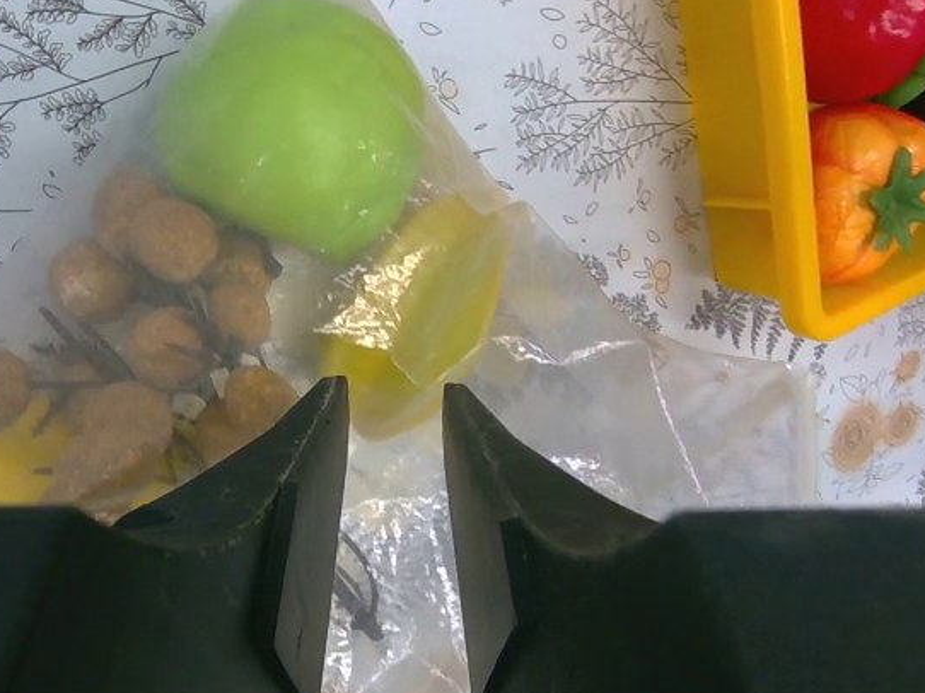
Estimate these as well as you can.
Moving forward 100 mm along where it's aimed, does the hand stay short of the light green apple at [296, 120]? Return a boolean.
false
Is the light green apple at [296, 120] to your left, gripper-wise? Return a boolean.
true
